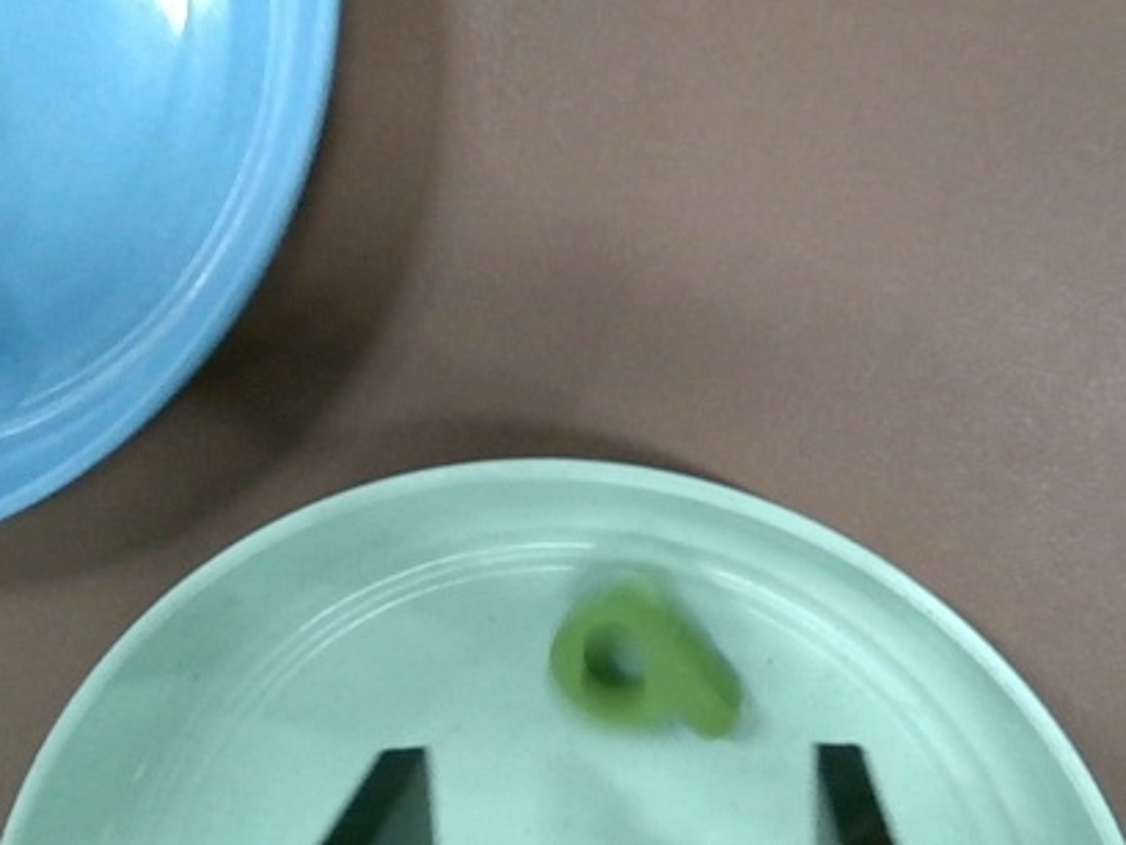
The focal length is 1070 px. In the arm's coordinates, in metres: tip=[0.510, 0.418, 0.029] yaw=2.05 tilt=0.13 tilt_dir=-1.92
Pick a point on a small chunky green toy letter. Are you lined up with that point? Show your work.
Small chunky green toy letter: at (626, 659)
Spot straight below the gripper: (643, 734)
Gap right in the picture ≈ -0.002 m
Gap up in the picture ≈ 0.014 m
Picture right, in the arm's axes = (cos(yaw), sin(yaw)) = (cos(2.05), sin(2.05)) = (-0.461, 0.887)
Picture up, in the arm's axes = (-sin(yaw), cos(yaw)) = (-0.887, -0.461)
Move = gap right * picture right + gap up * picture up = -0.002 * (-0.461, 0.887) + 0.014 * (-0.887, -0.461) = (-0.011, -0.008) m
Target = tip + move = (0.510, 0.418) + (-0.011, -0.008) = (0.499, 0.410) m
Length of the move = sqrt((-0.011)^2 + (-0.008)^2) = 0.014 m
Lined up (within 0.02 m)? 0.014 < 0.02, so yes
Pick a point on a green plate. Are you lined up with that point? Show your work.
Green plate: at (389, 617)
Spot straight below the gripper: (643, 734)
Gap right in the picture ≈ -0.043 m
Gap up in the picture ≈ 0.023 m
Picture right, in the arm's axes = (cos(yaw), sin(yaw)) = (cos(2.05), sin(2.05)) = (-0.461, 0.887)
Picture up, in the arm's axes = (-sin(yaw), cos(yaw)) = (-0.887, -0.461)
Move = gap right * picture right + gap up * picture up = -0.043 * (-0.461, 0.887) + 0.023 * (-0.887, -0.461) = (-0.001, -0.049) m
Target = tip + move = (0.510, 0.418) + (-0.001, -0.049) = (0.509, 0.369) m
Length of the move = sqrt((-0.001)^2 + (-0.049)^2) = 0.049 m
Lined up (within 0.02 m)? 0.049 >= 0.02, so no
